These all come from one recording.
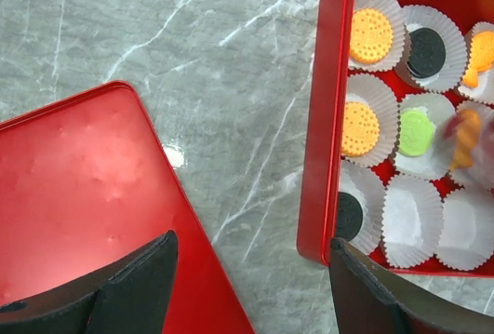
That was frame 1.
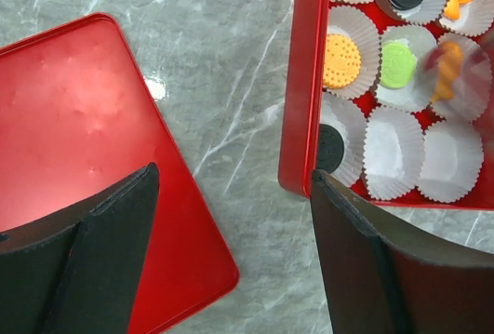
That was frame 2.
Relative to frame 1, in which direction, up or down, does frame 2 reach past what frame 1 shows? Down
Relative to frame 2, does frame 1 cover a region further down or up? Up
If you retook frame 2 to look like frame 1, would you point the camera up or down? Up
